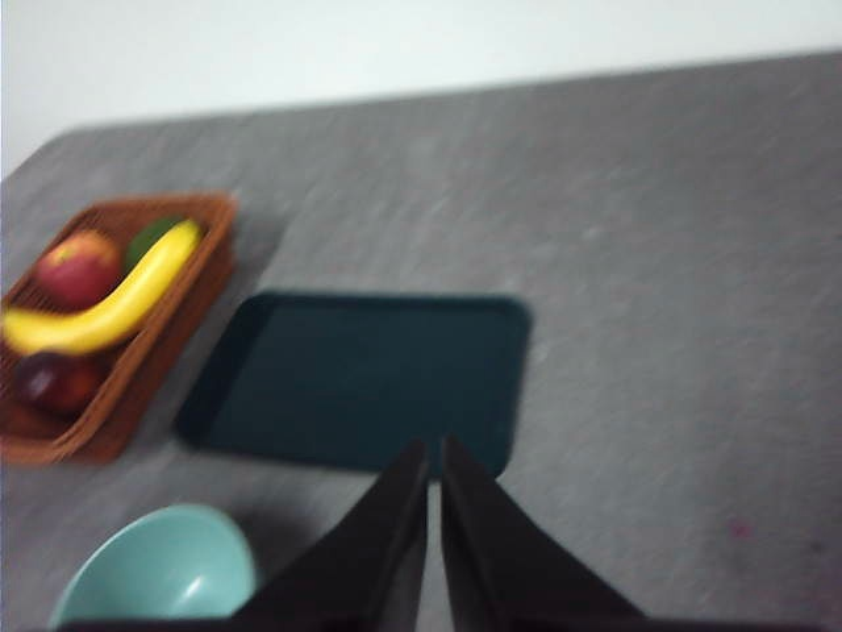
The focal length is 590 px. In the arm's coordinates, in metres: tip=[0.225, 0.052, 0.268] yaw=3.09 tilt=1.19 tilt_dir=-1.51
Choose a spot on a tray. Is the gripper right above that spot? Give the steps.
Tray: pixel (354, 377)
Going straight down, the gripper lands: below the picture
Error right in the picture ≈ -0.126 m
Error up in the picture ≈ 0.230 m
Picture right, in the arm's axes = (cos(yaw), sin(yaw)) = (cos(3.09), sin(3.09)) = (-0.999, 0.052)
Picture up, in the arm's axes = (-sin(yaw), cos(yaw)) = (-0.052, -0.999)
Move = error right * picture right + error up * picture up = -0.126 * (-0.999, 0.052) + 0.230 * (-0.052, -0.999) = (0.114, -0.236) m
Target = tip + move = (0.225, 0.052) + (0.114, -0.236) = (0.339, -0.184) m
Length of the move = sqrt(0.114^2 + (-0.236)^2) = 0.262 m
Lined up (within 0.02 m)? 0.262 >= 0.02, so no
